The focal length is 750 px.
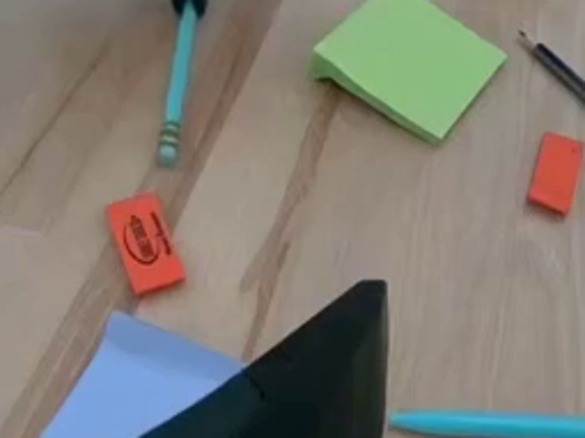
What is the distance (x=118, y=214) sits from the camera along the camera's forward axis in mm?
320

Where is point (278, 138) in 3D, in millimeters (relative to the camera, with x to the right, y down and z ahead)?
(-5, -38, 350)

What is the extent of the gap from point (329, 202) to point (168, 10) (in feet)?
0.49

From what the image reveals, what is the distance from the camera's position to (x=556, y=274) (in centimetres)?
30.7

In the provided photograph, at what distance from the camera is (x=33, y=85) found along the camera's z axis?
1.205ft

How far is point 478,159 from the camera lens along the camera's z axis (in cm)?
34.3

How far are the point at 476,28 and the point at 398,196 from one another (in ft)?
0.42

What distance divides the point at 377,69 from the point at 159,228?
128 mm

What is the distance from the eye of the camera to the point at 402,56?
0.36m

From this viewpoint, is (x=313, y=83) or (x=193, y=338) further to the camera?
(x=313, y=83)

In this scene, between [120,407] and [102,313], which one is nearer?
[120,407]

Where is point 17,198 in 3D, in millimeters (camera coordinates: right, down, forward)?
(-111, -9, 330)

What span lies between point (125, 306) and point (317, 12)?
0.19 metres

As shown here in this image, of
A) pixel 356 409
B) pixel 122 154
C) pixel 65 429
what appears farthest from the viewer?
pixel 122 154

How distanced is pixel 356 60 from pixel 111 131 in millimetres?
117

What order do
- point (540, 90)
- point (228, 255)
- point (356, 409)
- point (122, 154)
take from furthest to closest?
point (540, 90) > point (122, 154) > point (228, 255) > point (356, 409)

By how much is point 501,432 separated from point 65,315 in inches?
6.61

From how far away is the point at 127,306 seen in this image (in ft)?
0.99

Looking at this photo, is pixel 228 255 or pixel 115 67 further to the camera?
pixel 115 67

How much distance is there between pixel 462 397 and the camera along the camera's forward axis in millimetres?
277

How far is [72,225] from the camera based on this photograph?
0.32m

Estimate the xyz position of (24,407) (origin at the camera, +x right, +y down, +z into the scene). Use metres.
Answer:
(-0.090, 0.064, 0.279)

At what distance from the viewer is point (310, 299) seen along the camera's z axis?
302mm
